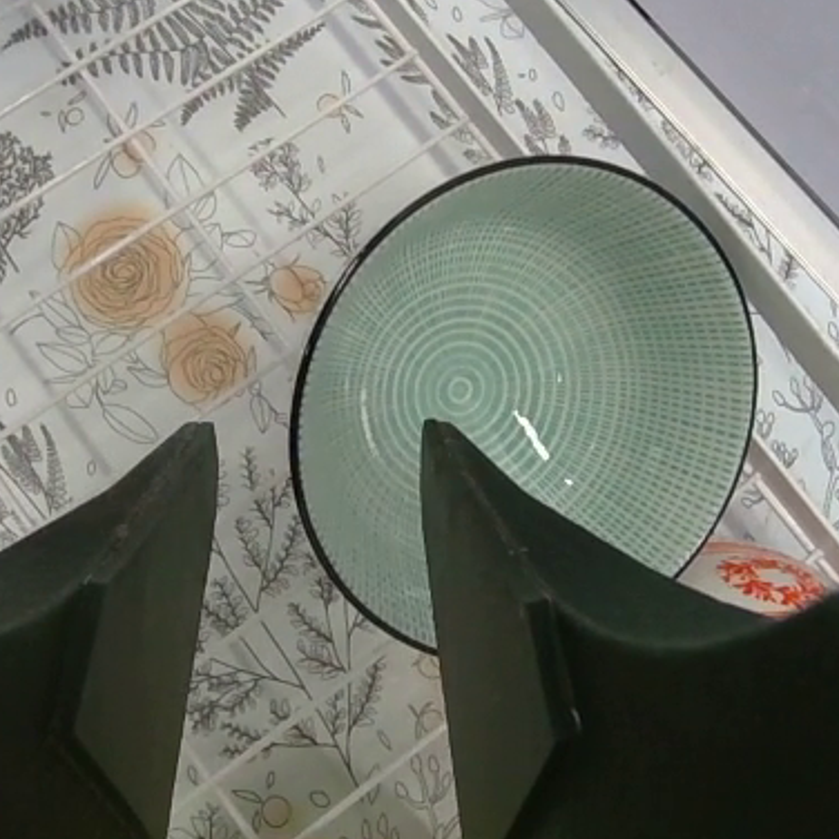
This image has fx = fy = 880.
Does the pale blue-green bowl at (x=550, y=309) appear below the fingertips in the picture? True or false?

False.

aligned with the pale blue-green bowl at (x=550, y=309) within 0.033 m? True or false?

false

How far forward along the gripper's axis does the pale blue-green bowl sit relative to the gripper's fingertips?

The pale blue-green bowl: 0.059 m.

